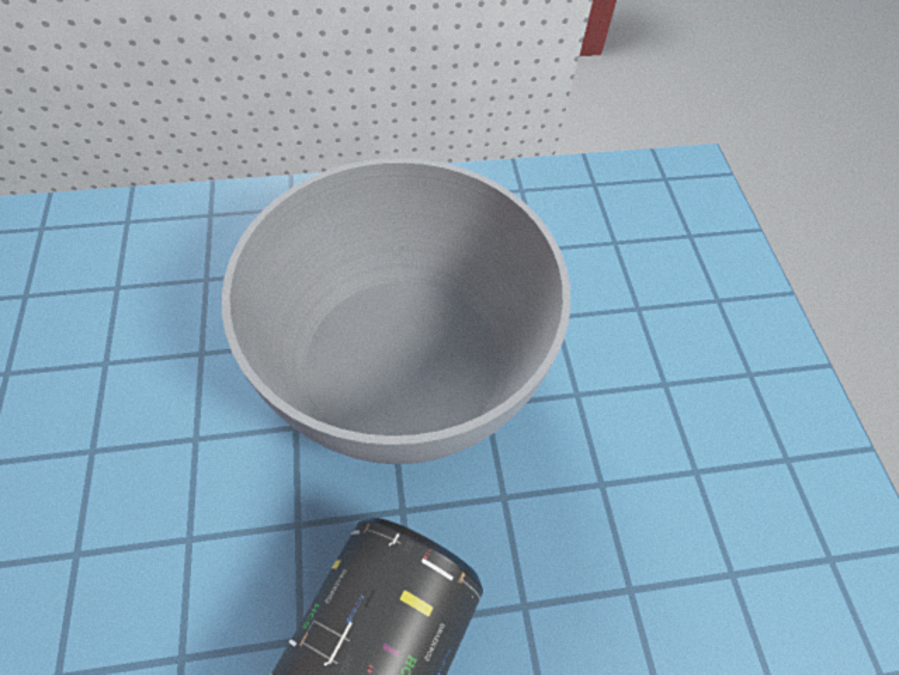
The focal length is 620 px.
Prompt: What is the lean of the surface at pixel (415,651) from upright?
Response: 57 deg.

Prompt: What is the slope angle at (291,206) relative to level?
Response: 87 deg.

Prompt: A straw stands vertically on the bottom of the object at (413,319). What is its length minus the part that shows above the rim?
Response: 8.1cm.

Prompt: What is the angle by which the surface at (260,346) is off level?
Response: 75 deg.

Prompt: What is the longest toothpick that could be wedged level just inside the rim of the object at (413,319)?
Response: 16.3cm.

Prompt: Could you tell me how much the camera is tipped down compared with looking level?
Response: 59 deg.

